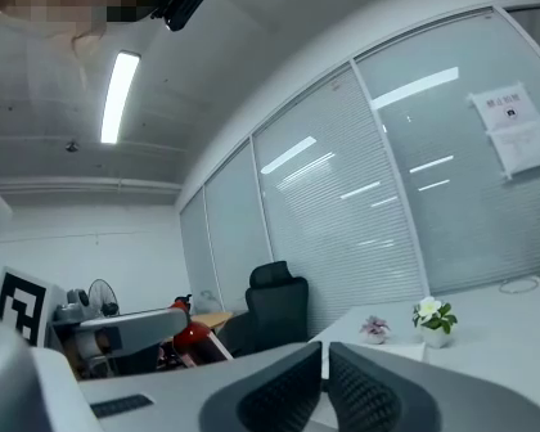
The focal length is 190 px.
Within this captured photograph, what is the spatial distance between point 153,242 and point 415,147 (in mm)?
3611

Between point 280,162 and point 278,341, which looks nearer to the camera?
point 278,341

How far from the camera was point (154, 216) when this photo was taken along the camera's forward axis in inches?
130.03

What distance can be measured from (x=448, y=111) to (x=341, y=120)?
2.128ft

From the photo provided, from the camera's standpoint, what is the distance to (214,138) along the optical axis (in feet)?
8.363

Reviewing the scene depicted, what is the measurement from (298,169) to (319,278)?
2.608 ft

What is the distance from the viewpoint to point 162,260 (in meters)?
3.090

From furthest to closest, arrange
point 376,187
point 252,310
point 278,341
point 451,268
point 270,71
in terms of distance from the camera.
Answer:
1. point 270,71
2. point 252,310
3. point 278,341
4. point 376,187
5. point 451,268

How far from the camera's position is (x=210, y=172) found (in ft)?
8.186

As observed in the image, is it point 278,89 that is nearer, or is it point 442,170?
point 442,170

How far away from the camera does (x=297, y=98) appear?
1491 mm

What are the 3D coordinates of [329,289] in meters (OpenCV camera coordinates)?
(0.372, 0.479, 1.150)

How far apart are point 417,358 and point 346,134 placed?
4.012 feet

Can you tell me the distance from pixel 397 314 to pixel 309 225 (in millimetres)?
805

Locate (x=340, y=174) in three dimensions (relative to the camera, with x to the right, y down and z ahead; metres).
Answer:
(0.421, -0.271, 1.152)

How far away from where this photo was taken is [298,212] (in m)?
1.385

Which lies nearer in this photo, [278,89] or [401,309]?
[401,309]

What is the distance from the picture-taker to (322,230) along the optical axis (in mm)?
1224

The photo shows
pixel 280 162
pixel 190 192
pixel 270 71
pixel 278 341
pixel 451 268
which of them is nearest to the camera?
pixel 451 268

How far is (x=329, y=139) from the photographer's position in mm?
1230

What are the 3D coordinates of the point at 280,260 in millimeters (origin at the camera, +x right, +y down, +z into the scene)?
(77, 344, 1499)

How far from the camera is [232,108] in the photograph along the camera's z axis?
228.6 cm

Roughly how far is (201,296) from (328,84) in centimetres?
293.1
